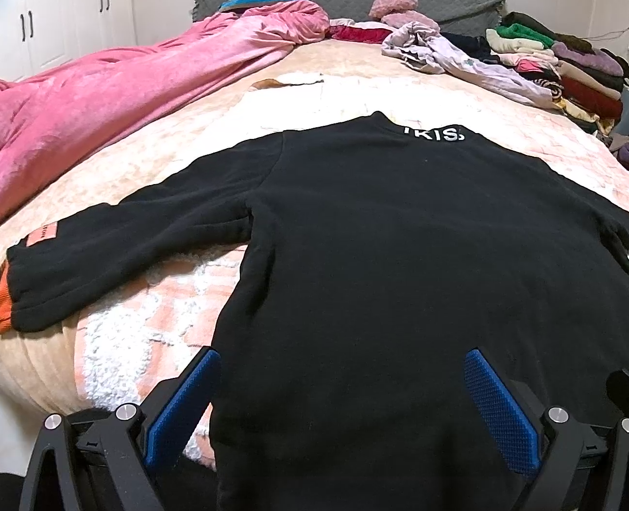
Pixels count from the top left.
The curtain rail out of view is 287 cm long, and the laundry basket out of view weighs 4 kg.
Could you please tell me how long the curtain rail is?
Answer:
287 cm
Tell me the distance between the camera and the bed at (123, 339). (Unit: cm)
Answer:
18.1 centimetres
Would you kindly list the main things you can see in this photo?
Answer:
I can see a black top, a bed, a pink blanket, piles of clothes, white cabinets and a gripper with two fingers.
Tell me how far into the scene the point at (490, 42) sits, measured from the camera. (Unit: cm)
Answer:
134.7 centimetres
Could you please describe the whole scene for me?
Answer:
A black long-sleeved top is spread out on a bed, with a rumpled pink blanket and piles of folded clothes behind it. Two black gripper fingers with blue textured pads reach in from the bottom of the photo. White cabinet doors with dark handles are visible at the top left.
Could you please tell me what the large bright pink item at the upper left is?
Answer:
It is a rumpled pink blanket or similar soft cover.
Please tell me whether the black sweater at (390, 261) or the point at (420, 417) is farther from the camera.
Answer:
the black sweater at (390, 261)
